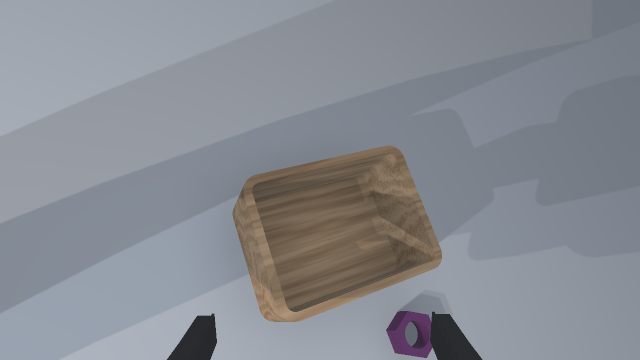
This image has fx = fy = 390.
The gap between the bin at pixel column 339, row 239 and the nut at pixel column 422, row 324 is 2 centimetres.
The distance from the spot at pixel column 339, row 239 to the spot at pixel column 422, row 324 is 8 centimetres.
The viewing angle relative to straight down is 26°.
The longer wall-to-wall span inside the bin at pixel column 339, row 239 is 9 centimetres.
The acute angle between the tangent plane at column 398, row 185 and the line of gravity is 0°.
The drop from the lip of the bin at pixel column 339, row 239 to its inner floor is 4 centimetres.
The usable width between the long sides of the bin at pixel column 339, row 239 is 7 centimetres.
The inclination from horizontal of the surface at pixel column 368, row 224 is 0°.
